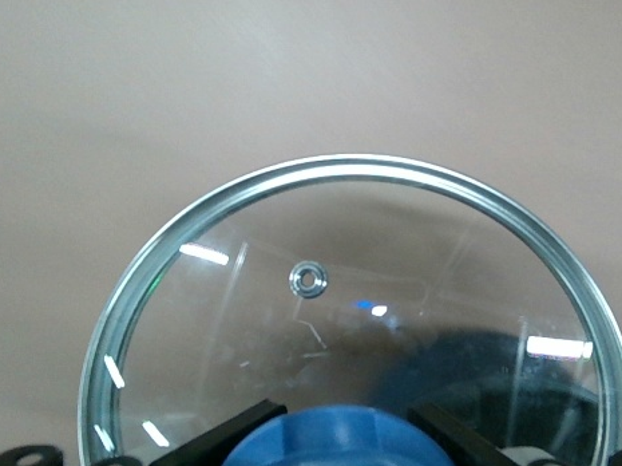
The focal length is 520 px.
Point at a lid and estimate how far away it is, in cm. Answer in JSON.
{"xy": [383, 283], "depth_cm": 27.9}
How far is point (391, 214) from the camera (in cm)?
28.5
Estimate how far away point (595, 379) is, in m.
0.177
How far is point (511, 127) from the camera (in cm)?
31.4
